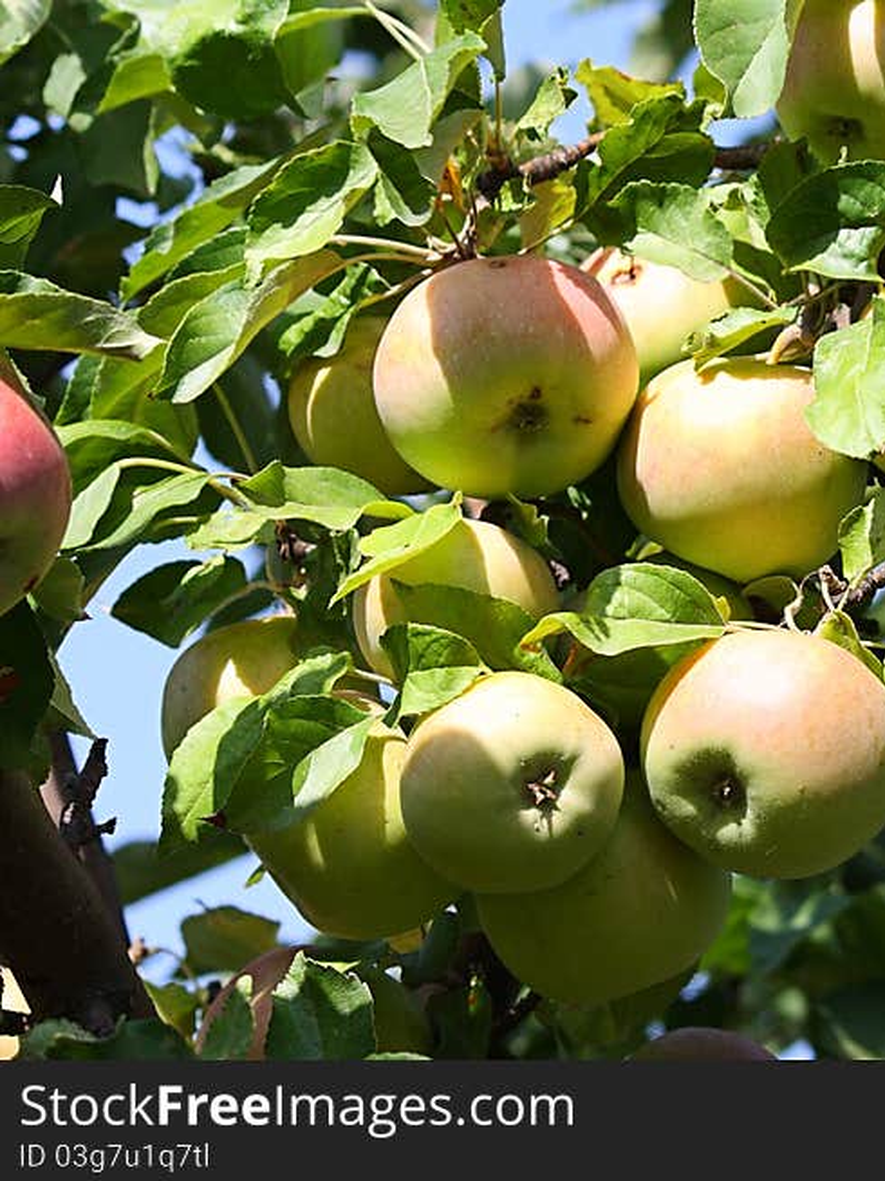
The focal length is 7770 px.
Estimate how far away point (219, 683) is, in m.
2.060
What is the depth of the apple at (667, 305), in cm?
207.7
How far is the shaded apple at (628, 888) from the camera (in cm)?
201.0
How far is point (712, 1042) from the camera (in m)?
2.115
